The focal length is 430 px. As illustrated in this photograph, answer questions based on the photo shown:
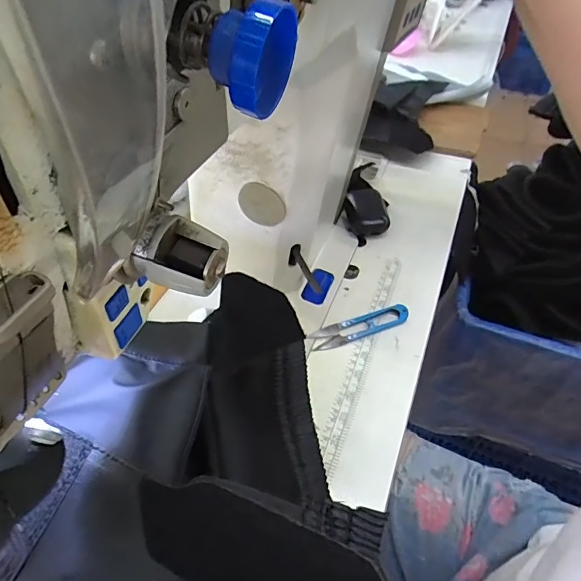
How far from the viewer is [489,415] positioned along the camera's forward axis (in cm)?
89.0

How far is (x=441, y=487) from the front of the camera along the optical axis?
0.538m

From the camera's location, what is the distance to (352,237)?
0.591m

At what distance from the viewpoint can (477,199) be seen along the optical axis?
0.691 meters

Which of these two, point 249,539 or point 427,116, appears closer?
point 249,539

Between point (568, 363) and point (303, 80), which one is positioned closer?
point (303, 80)

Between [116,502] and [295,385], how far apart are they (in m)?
0.163

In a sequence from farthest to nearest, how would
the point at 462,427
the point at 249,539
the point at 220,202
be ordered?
the point at 462,427, the point at 220,202, the point at 249,539

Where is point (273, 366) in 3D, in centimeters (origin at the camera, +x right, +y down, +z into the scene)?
(-1.4, 6.1, 34.4)

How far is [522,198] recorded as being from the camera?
2.263ft

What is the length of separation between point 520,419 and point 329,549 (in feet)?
2.619

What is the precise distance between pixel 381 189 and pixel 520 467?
781mm

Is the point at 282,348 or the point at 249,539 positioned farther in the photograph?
the point at 282,348

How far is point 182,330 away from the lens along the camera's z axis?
279mm

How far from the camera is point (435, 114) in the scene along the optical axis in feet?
2.760

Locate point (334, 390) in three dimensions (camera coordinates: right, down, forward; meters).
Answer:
(0.046, 0.103, 0.442)

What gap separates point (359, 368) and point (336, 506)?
224 millimetres

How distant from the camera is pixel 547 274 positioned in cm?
70.6

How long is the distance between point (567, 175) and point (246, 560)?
0.705 metres

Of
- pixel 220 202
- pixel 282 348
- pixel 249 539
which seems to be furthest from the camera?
pixel 220 202

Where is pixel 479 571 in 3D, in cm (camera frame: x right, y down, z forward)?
(20.2, 30.0, 45.8)

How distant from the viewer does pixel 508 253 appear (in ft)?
2.382

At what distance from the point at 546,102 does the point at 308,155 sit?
523mm
